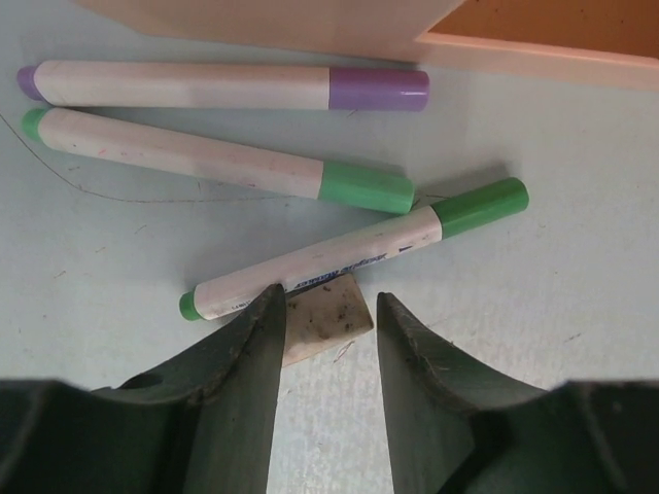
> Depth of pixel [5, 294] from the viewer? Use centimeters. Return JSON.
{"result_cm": 15.9}
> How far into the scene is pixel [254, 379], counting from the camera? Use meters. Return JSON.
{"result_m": 0.094}
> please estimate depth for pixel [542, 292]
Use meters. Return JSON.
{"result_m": 0.164}
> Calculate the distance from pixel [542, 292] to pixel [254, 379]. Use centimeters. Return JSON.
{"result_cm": 11.8}
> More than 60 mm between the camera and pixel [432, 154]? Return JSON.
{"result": true}
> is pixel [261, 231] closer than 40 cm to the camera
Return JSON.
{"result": true}
